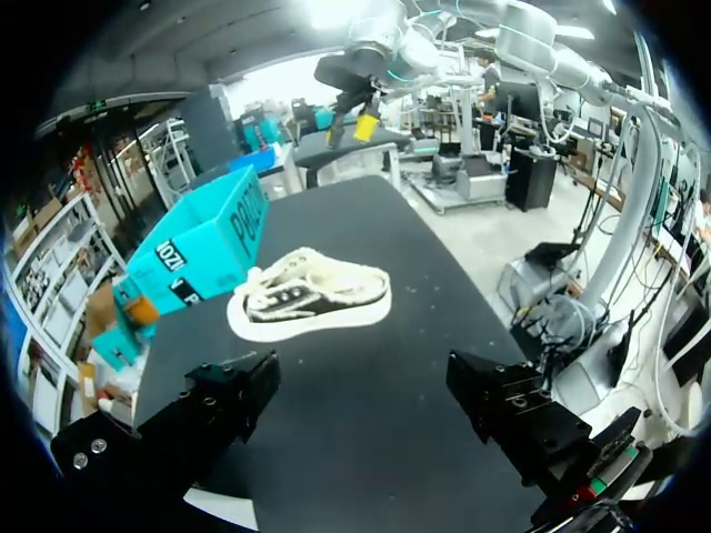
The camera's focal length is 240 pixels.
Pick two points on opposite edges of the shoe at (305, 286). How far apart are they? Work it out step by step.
Physical span ≈ 12.0 cm
Opposite edges: (299, 249), (314, 330)
Span in the image = √((314 - 299)² + (330 - 249)²) = 82 px
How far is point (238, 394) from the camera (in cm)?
6.3
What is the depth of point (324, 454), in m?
0.206
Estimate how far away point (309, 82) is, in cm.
370.4
